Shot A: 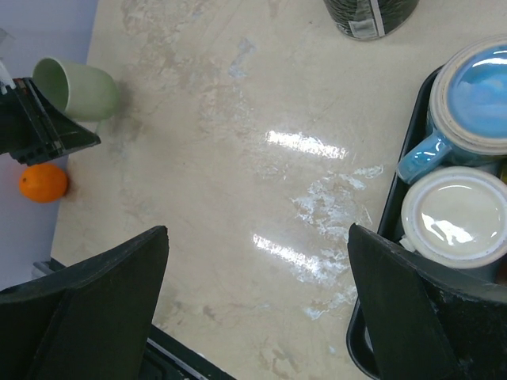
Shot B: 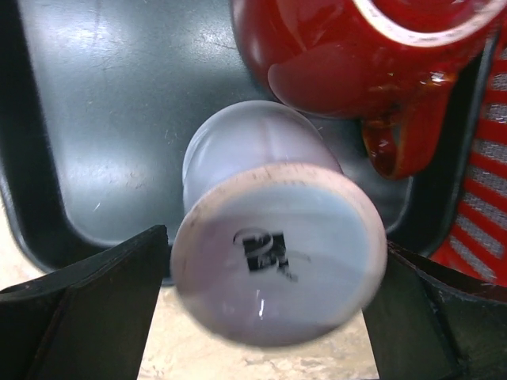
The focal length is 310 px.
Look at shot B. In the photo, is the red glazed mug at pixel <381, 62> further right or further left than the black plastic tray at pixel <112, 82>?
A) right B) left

A)

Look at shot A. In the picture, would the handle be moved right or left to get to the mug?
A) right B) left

B)

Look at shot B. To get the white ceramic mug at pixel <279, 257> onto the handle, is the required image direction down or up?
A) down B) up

B)

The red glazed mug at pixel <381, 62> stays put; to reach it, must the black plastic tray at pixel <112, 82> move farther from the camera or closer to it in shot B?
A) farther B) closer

B)

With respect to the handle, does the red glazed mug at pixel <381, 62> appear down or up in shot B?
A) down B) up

B)

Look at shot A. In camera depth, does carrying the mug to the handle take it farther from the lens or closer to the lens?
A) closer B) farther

A)

